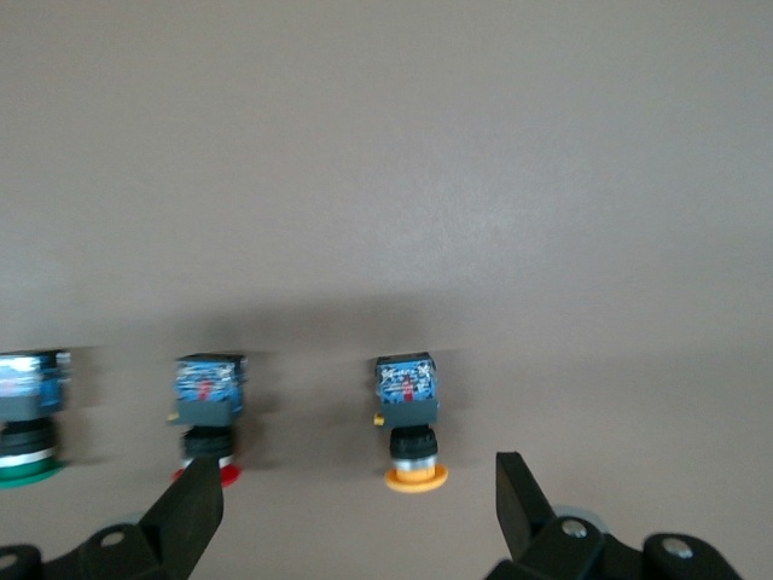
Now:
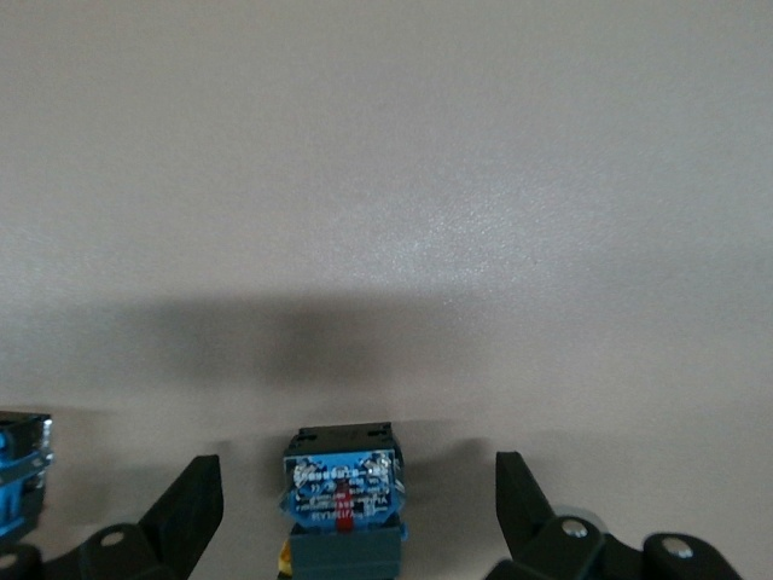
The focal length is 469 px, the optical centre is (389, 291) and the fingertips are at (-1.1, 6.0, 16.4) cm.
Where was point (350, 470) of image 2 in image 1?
[410, 370]
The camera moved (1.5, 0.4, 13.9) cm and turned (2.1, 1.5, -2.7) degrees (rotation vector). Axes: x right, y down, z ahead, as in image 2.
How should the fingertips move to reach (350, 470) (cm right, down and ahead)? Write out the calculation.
Same point in image 1: (410, 370)
Lens distortion: small
Without the rotation = (410, 370) rotated by (-2.1, -1.5, 2.7) degrees = (394, 388)
Parallax in y = 388 − 470 = -82 px
Pixels from centre = 388 − 291 = 97 px
Depth = (focal length × move down − pixels from centre × move ahead) ÷ parallax = (469 × 0.4 − 97 × 13.9) ÷ (-82) = (187.6 − 1348.3) ÷ (-82) = -1160.7 ÷ (-82) = 14.2 cm
Right of the camera = (x − centre x) × depth ÷ focal length = (350 − 389) × 14.2 ÷ 469 = -1.2 cm
Down from the camera = (y − centre y) × depth ÷ focal length = (470 − 291) × 14.2 ÷ 469 = 5.4 cm
Offset = (right, down, depth) − fingertips = (-1.2, 5.4, 14.2) − (-1.1, 6.0, 16.4) = (-0.1, -0.6, -2.2) cm
Between the fingers? yes
